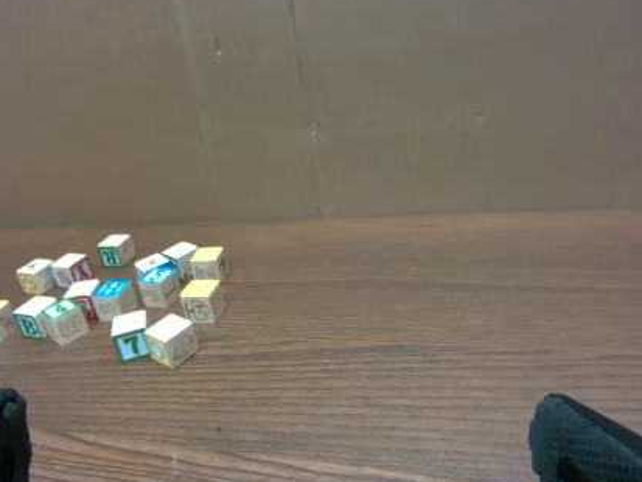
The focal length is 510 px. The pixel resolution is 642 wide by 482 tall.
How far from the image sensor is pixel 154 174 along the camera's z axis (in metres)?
0.702

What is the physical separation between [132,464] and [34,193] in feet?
2.012

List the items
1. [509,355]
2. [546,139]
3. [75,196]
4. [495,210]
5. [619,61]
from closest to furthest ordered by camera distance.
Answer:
[509,355], [619,61], [546,139], [495,210], [75,196]

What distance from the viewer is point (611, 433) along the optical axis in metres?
0.080

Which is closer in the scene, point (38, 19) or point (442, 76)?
point (442, 76)

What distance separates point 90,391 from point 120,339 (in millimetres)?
46

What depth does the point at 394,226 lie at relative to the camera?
60.7cm

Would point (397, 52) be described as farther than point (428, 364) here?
Yes

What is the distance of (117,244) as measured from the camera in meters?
0.594

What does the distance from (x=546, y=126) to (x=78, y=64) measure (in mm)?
588

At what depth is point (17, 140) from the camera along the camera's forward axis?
74.6 cm

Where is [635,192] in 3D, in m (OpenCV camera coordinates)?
(0.338, -0.053, 0.560)

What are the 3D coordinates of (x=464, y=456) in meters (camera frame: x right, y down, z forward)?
(0.085, 0.128, 0.307)

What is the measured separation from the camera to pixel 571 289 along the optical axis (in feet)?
1.455

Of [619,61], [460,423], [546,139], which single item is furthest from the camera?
[546,139]

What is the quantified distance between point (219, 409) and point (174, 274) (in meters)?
0.181

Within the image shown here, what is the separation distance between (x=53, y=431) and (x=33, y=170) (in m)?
0.539

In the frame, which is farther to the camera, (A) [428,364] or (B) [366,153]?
(B) [366,153]

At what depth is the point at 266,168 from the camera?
650mm

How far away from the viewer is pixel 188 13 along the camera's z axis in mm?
582

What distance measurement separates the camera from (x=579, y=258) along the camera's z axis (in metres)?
0.489

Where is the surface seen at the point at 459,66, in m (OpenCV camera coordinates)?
(0.147, -0.186, 0.542)

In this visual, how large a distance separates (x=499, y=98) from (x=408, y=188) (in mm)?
142
